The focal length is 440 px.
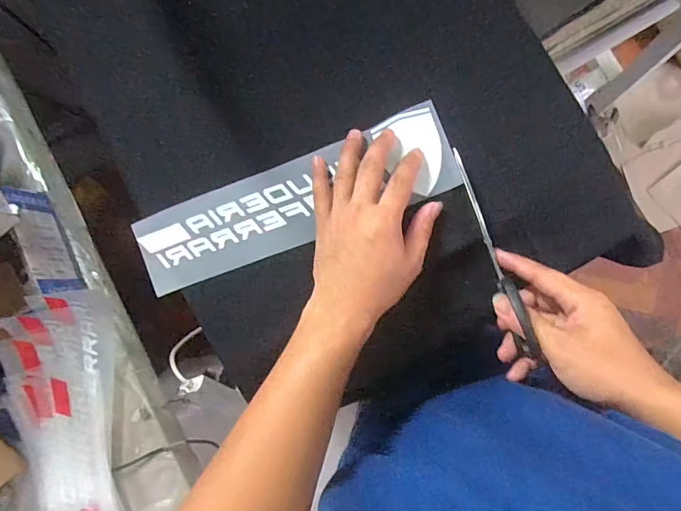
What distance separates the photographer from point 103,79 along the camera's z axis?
851 millimetres

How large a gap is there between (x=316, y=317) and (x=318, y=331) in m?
0.012

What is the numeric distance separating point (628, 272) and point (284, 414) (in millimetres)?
1249

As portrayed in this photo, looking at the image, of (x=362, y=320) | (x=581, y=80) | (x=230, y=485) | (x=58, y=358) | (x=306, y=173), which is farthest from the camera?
(x=581, y=80)

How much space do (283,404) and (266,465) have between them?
40 millimetres

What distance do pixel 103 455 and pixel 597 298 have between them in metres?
0.594

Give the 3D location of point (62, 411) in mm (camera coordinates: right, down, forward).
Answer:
(-347, 195, 575)

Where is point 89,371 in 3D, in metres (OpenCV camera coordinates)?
(-0.314, 0.146, 0.573)

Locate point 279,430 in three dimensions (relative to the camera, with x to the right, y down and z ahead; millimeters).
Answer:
(-42, 123, 310)

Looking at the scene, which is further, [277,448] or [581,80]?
[581,80]

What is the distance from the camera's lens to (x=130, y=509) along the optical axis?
573 millimetres

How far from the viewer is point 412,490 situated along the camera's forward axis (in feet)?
0.887

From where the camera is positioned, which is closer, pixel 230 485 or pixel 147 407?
pixel 230 485

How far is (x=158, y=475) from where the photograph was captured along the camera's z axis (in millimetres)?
577

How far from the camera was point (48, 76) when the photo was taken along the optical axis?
2.531ft

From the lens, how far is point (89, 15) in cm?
83.2

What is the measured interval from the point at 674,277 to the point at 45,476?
1.452 m

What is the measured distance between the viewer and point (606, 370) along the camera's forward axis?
0.287m

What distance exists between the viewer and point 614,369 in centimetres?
28.5

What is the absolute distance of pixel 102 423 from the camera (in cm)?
57.3

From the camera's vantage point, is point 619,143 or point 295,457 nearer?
point 295,457

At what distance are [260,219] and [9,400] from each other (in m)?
0.438

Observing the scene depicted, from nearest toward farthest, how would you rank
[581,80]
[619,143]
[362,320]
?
[362,320] → [581,80] → [619,143]
